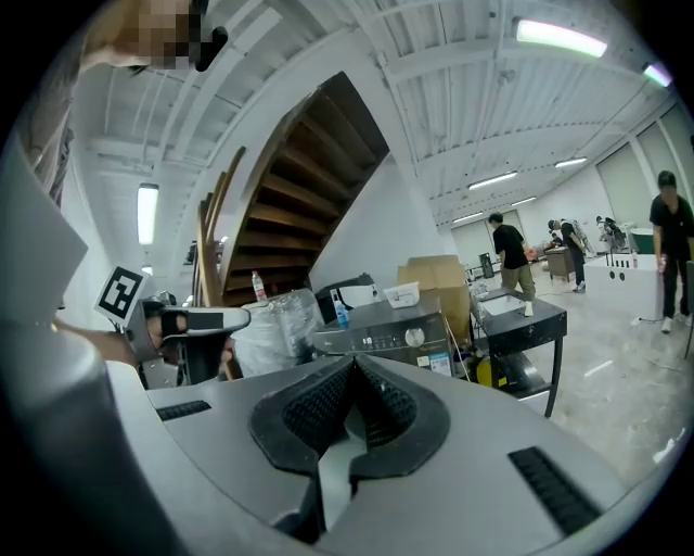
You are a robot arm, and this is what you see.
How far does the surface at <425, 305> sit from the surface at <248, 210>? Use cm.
That's roughly 136.3 centimetres.
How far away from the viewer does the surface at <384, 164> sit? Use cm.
I'd estimate 189.2 centimetres.
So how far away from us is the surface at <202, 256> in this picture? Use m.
Close to 1.299 metres.
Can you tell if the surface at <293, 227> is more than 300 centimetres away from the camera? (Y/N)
N
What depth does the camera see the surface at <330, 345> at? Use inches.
Somewhere near 27.2 inches.
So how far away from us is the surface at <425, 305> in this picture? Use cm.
Looks like 63.7 centimetres.
